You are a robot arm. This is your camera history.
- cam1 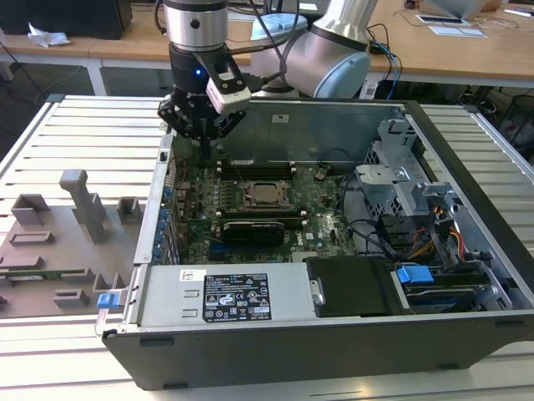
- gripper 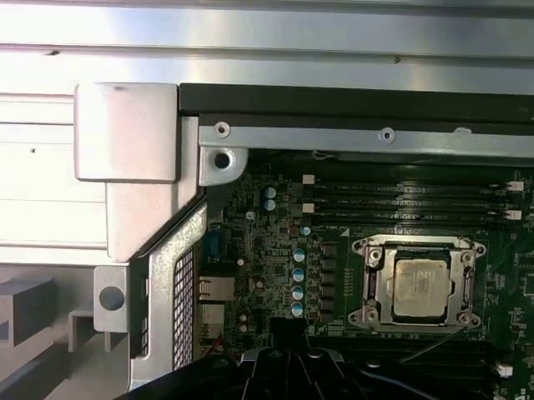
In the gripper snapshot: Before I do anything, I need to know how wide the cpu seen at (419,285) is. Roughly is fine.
About 4cm.
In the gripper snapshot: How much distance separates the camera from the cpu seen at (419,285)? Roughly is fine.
About 24cm.
